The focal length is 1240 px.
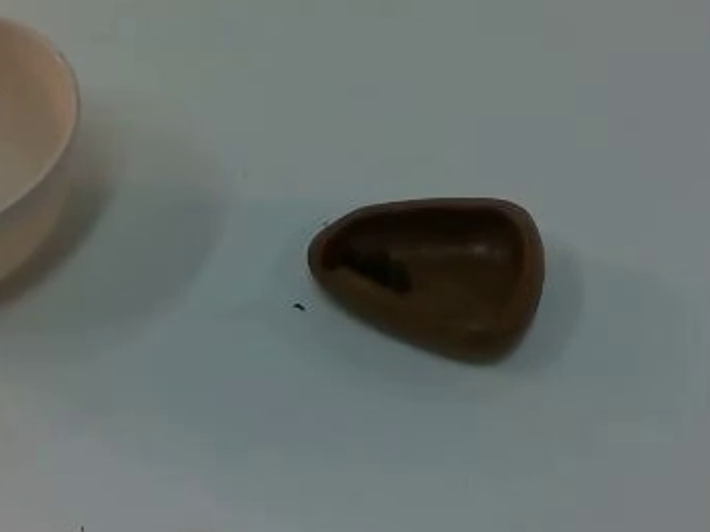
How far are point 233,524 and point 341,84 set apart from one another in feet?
0.813

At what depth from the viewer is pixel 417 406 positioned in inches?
18.76

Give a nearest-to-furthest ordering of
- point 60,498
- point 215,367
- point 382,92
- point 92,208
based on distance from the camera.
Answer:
point 60,498
point 215,367
point 92,208
point 382,92

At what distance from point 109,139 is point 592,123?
225mm

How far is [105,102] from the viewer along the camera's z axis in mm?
599

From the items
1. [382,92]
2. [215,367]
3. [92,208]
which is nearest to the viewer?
[215,367]

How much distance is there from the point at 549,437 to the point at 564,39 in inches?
9.45

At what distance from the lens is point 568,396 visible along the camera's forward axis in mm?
480

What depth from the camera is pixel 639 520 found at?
1.457 ft

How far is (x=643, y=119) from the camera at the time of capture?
58.7 centimetres

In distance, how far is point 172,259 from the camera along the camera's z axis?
529 mm

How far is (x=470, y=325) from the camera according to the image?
1.552 feet

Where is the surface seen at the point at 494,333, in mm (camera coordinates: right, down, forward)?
(52, 25, 470)

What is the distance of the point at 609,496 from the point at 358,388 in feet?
0.331

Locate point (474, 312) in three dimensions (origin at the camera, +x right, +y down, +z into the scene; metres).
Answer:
(0.046, 0.018, 0.483)

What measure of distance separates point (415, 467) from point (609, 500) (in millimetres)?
69

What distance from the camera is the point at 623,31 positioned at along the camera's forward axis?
2.073ft

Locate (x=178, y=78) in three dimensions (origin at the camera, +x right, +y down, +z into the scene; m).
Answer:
(-0.087, -0.093, 0.611)

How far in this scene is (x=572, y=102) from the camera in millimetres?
595

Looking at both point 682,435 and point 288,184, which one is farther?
point 288,184

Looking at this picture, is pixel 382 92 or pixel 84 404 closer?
pixel 84 404

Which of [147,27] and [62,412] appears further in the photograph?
[147,27]

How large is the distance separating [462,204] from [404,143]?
3.18 inches
